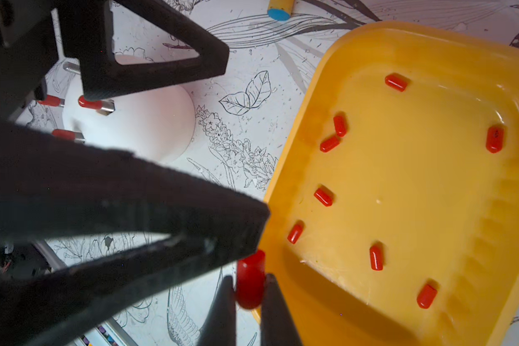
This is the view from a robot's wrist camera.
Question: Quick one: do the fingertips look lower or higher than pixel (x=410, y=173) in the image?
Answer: The fingertips are lower in the image.

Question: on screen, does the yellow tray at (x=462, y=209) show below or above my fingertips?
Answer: In the image, the yellow tray at (x=462, y=209) is above the fingertips.

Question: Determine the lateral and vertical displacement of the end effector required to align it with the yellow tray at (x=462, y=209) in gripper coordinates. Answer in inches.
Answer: It's 6.9 in to the right and 2.7 in down.

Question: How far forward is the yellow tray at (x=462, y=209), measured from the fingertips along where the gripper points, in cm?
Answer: 11.9 cm more.

